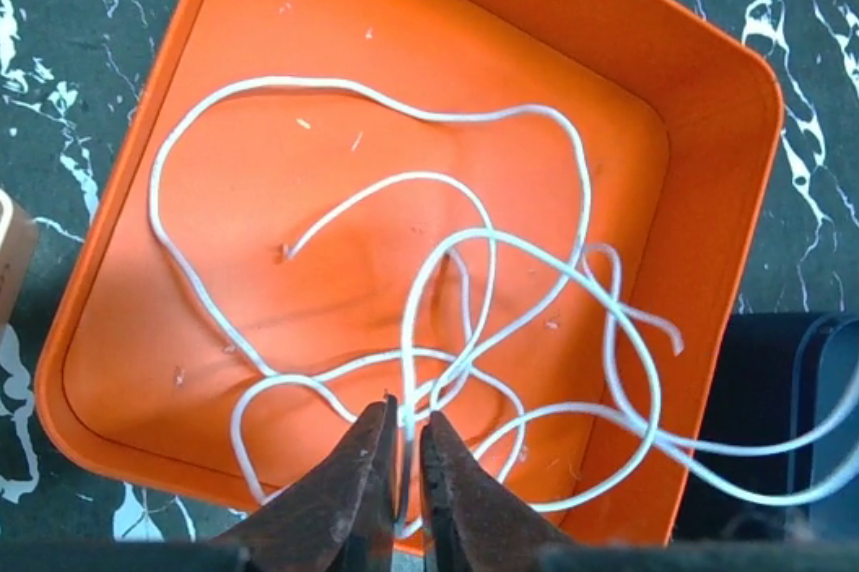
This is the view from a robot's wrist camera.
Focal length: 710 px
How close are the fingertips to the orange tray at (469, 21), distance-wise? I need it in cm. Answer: 17
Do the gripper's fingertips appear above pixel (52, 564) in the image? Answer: yes
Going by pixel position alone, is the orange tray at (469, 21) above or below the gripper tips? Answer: above
